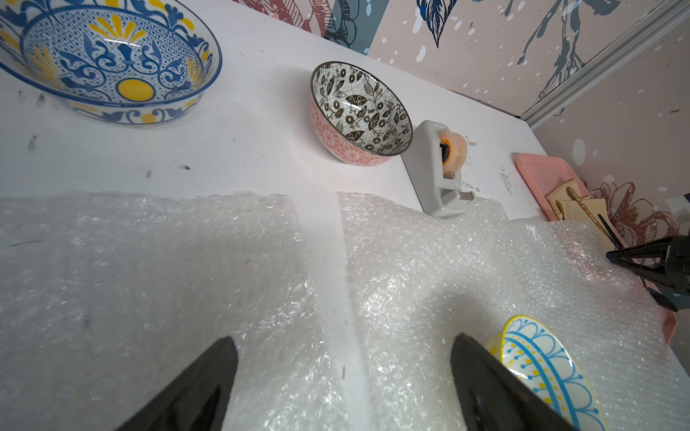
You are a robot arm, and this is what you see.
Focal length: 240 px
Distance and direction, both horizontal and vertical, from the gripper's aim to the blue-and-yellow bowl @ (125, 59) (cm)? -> left: 17.7 cm, up: 10.3 cm
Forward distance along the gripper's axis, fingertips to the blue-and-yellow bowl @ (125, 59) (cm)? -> 16.5 cm
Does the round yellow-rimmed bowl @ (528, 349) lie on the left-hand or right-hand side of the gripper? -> right
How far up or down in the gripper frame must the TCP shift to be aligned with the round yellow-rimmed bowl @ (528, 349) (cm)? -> down: 12.4 cm
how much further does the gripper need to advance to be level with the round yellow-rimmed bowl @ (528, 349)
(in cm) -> 8.6 cm
